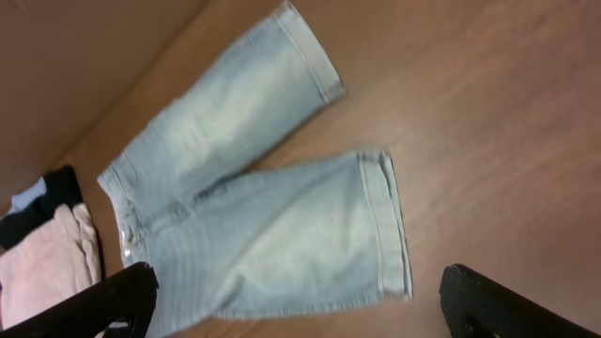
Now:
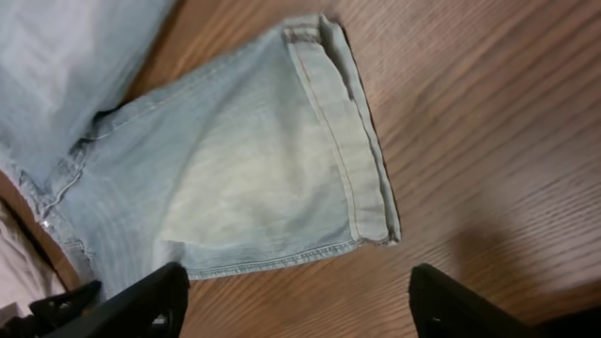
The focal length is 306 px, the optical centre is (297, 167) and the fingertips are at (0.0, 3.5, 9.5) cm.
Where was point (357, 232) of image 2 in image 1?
[382, 285]
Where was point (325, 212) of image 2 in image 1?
[361, 269]
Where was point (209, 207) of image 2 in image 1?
[278, 255]
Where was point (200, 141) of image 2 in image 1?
[286, 208]
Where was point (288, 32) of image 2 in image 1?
[361, 154]
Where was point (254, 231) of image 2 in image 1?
[304, 280]
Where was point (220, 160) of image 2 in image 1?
[298, 221]
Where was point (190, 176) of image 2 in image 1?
[273, 229]
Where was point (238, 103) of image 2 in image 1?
[320, 188]
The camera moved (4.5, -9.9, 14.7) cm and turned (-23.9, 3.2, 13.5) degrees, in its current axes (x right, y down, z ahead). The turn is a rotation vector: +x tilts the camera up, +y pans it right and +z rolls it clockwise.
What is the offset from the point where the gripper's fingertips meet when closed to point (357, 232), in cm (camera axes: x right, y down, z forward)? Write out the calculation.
Match in image 1: (382, 285)
Lens distortion: small
Without the rotation = (382, 285) rotated by (23.9, -3.2, -13.5) degrees = (369, 133)
Shift in y = 133 - 232 = -99 px
Pixels from centre = 133 - 167 = -34 px
Depth = (focal length * move down - pixels from centre * move ahead) / shift = (306 * (-9.9) - (-34) * 14.7) / (-99) = (-3029.4 - (-499.8)) / (-99) = -2529.6 / (-99) = 25.6 cm
Right of the camera = (x - centre x) * depth / focal length = (357 - 297) * 25.6 / 306 = 5.0 cm
Down from the camera = (y - centre y) * depth / focal length = (232 - 167) * 25.6 / 306 = 5.4 cm
Offset = (right, down, depth) - fingertips = (5.0, 5.4, 25.6) - (0.0, 3.5, 9.5) = (5.0, 1.9, 16.1) cm
Between the fingers? no
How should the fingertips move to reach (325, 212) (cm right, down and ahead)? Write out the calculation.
Match in image 1: (361, 269)
Lens distortion: small
Without the rotation = (361, 269) rotated by (23.9, -3.2, -13.5) degrees = (347, 124)
Shift in y = 124 - 212 = -88 px
Pixels from centre = 124 - 167 = -43 px
Depth = (focal length * move down - pixels from centre * move ahead) / shift = (306 * (-9.9) - (-43) * 14.7) / (-88) = (-3029.4 - (-632.1)) / (-88) = -2397.3 / (-88) = 27.2 cm
Right of the camera = (x - centre x) * depth / focal length = (325 - 297) * 27.2 / 306 = 2.5 cm
Down from the camera = (y - centre y) * depth / focal length = (212 - 167) * 27.2 / 306 = 4.0 cm
Offset = (right, down, depth) - fingertips = (2.5, 4.0, 27.2) - (0.0, 3.5, 9.5) = (2.5, 0.5, 17.7) cm
Between the fingers? no
